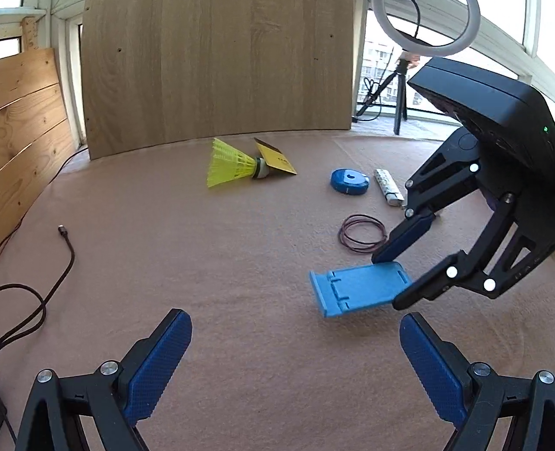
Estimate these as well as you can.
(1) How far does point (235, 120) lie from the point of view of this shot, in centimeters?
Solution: Point (235, 120) sits about 47.2 centimeters away.
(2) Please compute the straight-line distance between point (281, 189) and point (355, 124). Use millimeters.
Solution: ~361 millimeters
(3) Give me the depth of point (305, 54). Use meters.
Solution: Looks like 0.437 meters.
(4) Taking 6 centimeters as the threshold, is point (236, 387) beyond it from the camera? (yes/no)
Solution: yes
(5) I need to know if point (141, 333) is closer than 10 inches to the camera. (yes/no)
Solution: yes
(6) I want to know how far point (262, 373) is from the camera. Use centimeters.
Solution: Depth: 15.0 centimeters.
